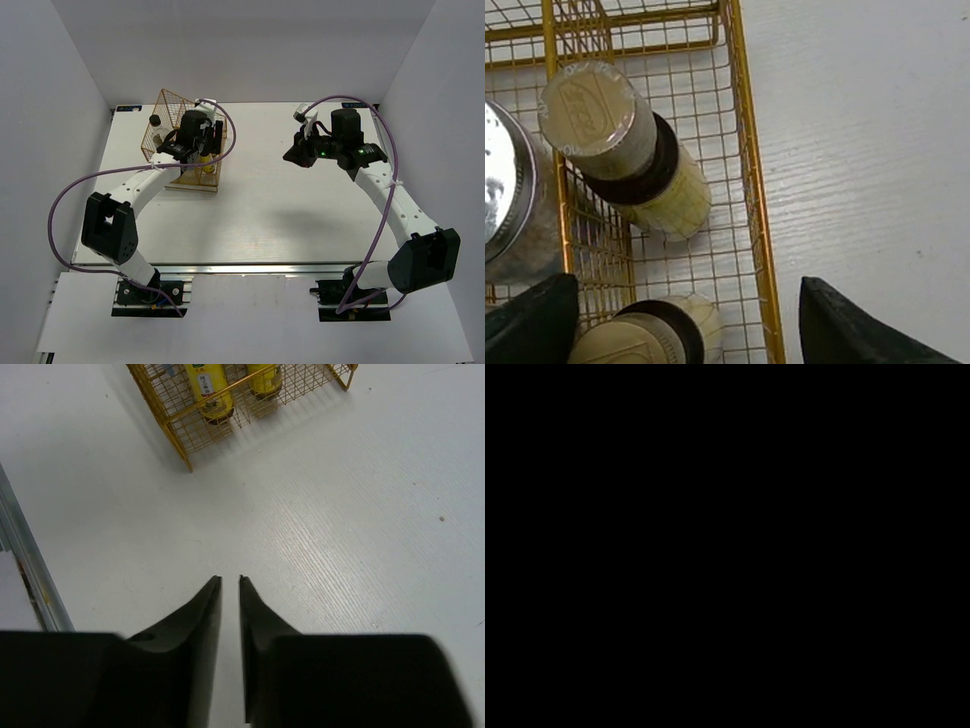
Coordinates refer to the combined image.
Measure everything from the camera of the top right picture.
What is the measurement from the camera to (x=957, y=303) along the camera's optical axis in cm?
32.2

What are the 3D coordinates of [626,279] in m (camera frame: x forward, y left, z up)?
(0.306, 0.060, -0.057)

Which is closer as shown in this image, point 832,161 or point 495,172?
point 495,172

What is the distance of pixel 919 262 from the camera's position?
32.7cm

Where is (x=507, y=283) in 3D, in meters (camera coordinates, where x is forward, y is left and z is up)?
(0.189, 0.082, -0.037)

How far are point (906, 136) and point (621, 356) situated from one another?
27.7 cm

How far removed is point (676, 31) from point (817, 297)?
26.6 cm

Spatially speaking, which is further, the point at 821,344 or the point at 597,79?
the point at 597,79

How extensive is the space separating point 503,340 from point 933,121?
31.4 cm

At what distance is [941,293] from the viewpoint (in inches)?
12.73

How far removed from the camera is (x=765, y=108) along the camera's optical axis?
1.132ft

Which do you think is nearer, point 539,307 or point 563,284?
point 539,307

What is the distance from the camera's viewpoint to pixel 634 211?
0.203m

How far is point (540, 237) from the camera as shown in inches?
6.89

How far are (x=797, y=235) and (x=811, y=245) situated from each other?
1.0cm

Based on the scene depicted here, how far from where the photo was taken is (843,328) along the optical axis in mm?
101

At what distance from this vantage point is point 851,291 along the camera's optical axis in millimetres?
322
